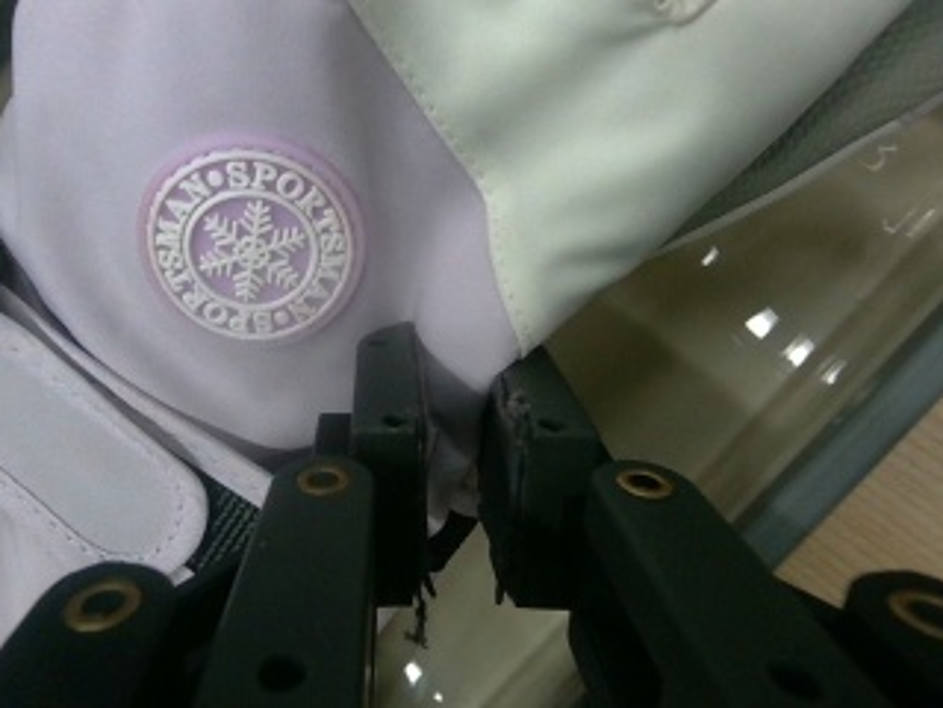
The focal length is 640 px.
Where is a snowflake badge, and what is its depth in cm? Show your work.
Location: (251, 225)
Edge pixels: (145, 243), (358, 243)
Size in pixels = 358 - 145 = 213 px
Physical size ≈ 3.1 cm
Distance from the camera = focal length * physical size / size in pixels = 640 * 3.1 / 213 = 9.3 cm
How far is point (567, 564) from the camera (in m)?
0.081
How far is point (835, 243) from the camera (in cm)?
15.1
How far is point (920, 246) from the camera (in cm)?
14.6
